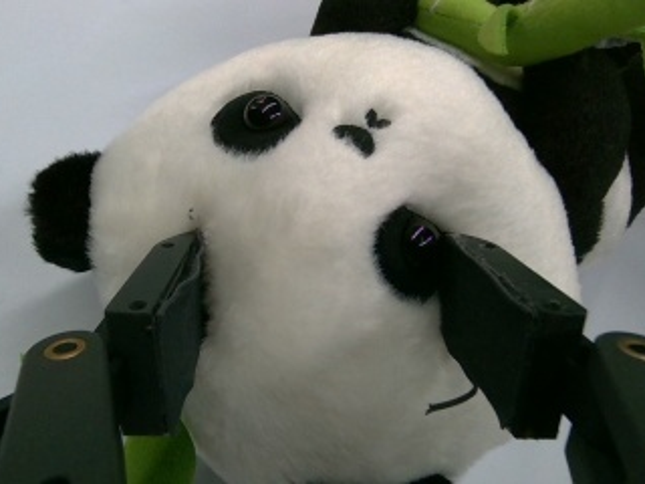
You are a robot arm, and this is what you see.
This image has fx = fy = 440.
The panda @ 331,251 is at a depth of 0.099 meters.
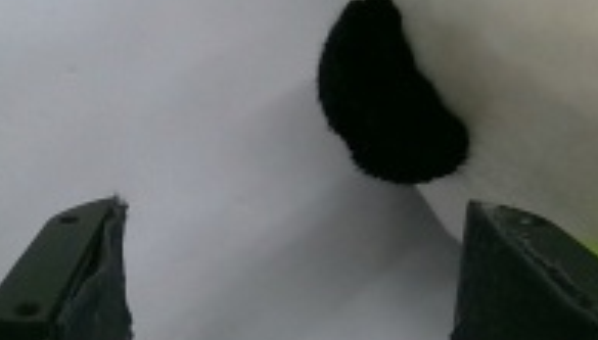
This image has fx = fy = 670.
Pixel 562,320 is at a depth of 0.079 meters.
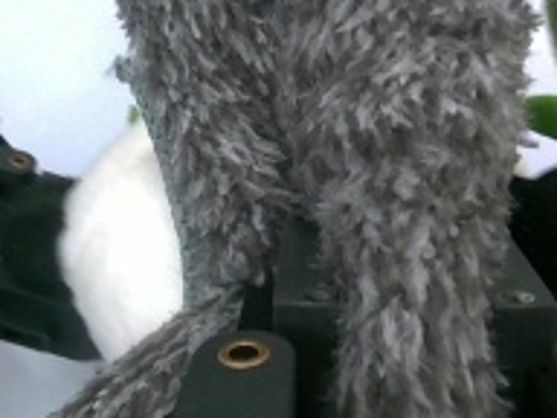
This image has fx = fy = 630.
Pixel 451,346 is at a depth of 0.071 meters.
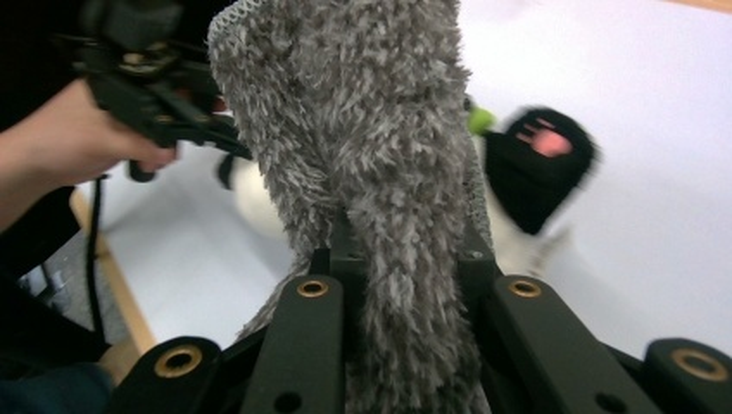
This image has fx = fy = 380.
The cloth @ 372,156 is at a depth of 0.079 meters.
